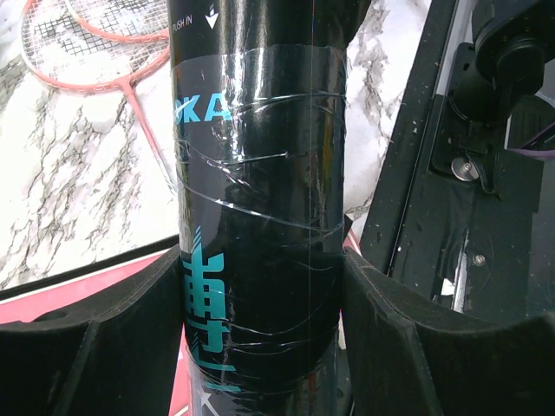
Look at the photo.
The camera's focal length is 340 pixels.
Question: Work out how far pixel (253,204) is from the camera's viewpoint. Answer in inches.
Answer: Around 4.0 in.

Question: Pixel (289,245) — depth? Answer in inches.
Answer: Around 4.1 in.

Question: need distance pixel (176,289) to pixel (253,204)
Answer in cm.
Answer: Around 4.6 cm.

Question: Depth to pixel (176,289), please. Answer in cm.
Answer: Around 12.1 cm.

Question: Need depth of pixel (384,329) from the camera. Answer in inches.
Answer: Around 3.2 in.

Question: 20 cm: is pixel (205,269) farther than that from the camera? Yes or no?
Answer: No.

